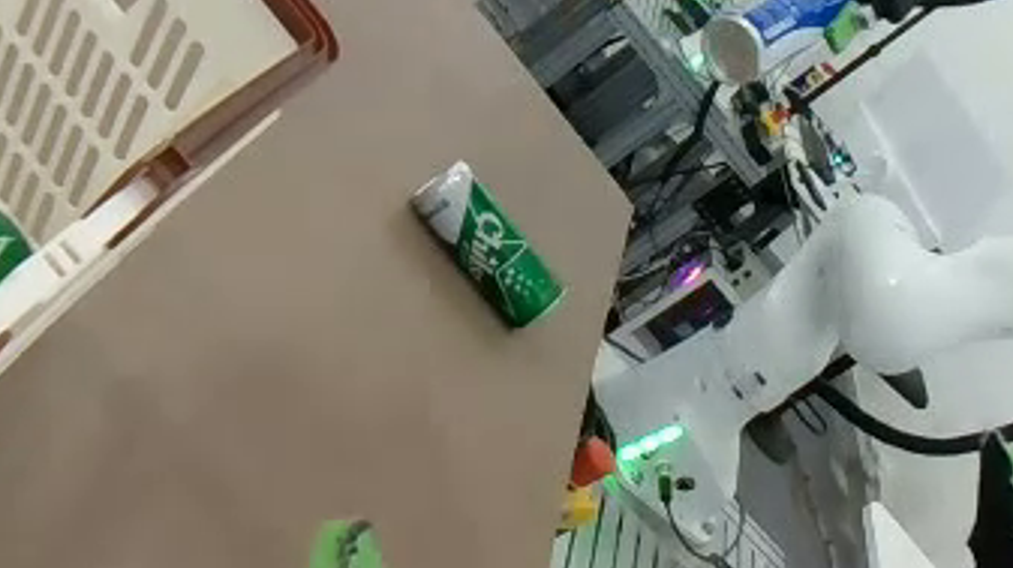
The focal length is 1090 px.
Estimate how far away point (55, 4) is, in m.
0.41
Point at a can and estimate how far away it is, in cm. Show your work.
Location: (491, 250)
Edges: (434, 177), (543, 317)
Apparent size = √((543 − 434)² + (317 − 177)²) = 177 px
True size ≈ 13.8 cm
Depth = focal length × true size / apparent size = 1090 × 13.8 / 177 = 85.0 cm
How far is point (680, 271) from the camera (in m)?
3.29
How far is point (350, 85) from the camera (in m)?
0.84
